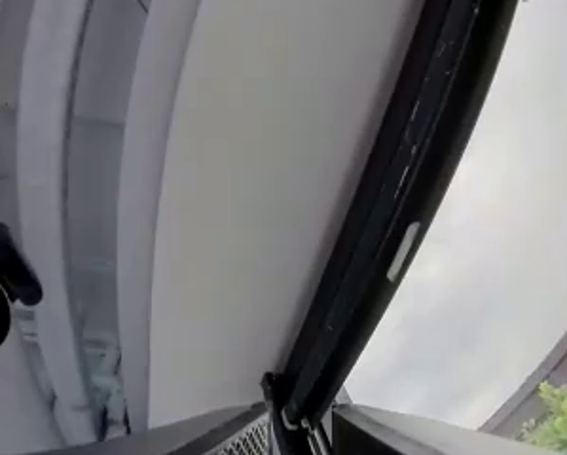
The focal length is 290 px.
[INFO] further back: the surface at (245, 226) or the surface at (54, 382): The surface at (54, 382)
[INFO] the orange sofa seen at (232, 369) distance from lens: Not in frame
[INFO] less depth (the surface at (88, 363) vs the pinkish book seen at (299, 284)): Not found
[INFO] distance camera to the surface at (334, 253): 44 centimetres
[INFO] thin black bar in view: 1
